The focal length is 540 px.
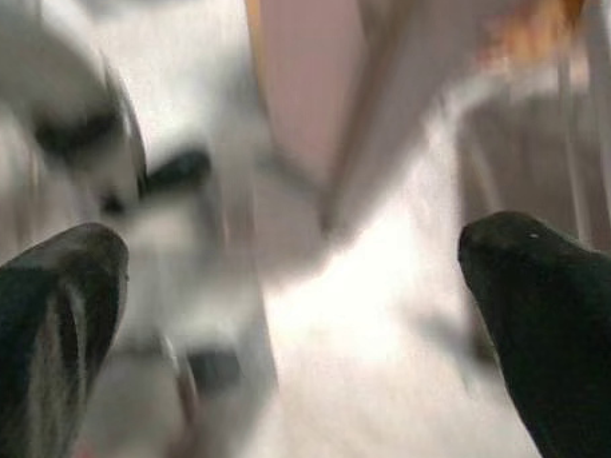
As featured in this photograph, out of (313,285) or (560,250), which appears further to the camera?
(313,285)

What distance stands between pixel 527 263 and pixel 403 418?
72.7cm

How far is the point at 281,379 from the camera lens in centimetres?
76.8

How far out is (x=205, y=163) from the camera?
81.4 cm

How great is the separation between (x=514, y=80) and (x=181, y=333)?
25.13 inches

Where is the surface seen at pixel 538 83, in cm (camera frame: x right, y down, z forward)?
(36.1, -22.8, 86.0)

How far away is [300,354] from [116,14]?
622mm

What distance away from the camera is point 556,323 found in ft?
0.256

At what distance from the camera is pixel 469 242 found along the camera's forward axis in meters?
0.103

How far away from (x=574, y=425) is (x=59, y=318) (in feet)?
0.231

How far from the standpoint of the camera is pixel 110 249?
0.094m

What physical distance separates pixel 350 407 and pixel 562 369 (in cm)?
72.2

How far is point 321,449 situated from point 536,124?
57.5cm

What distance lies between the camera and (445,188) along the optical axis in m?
0.817

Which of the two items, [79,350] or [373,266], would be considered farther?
[373,266]

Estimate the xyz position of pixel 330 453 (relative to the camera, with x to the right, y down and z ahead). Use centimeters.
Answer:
(3.3, 30.5, 75.4)

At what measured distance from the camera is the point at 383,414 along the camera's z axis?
0.761 meters

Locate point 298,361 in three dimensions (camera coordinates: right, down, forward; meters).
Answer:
(-0.011, 0.186, 0.772)

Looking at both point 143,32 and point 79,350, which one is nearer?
point 79,350

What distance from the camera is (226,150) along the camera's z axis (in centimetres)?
81.7

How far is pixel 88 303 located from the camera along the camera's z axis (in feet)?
0.265
